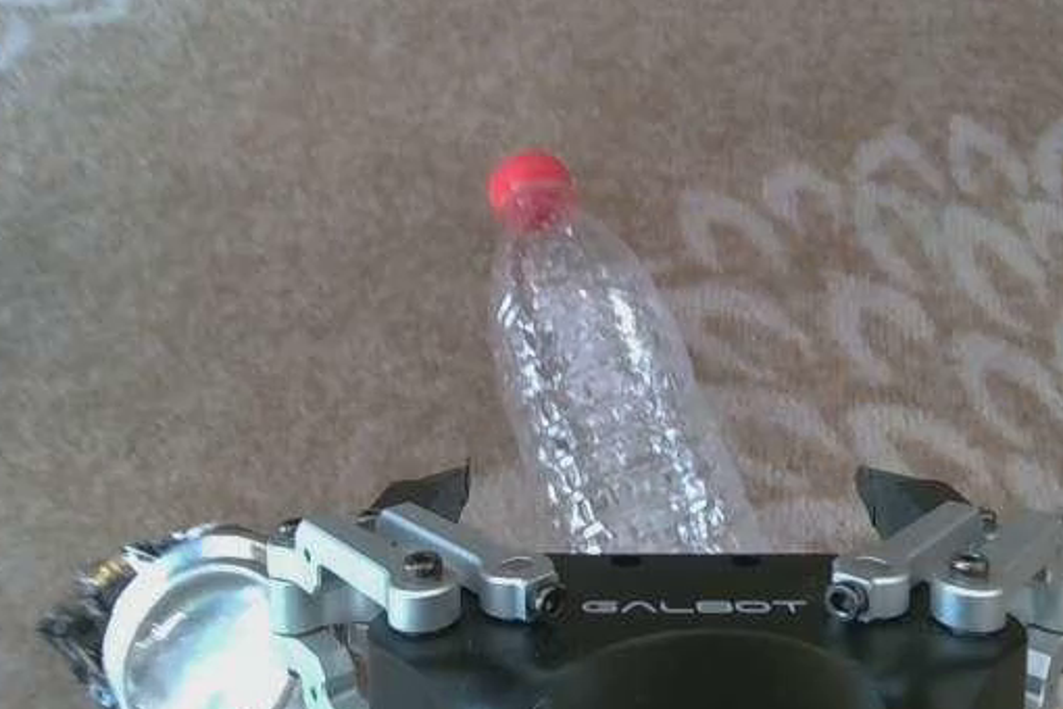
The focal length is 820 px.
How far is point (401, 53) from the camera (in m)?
0.404
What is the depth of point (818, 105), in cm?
38.8
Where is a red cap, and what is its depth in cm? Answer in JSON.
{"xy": [532, 186], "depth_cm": 30.1}
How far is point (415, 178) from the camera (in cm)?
36.1
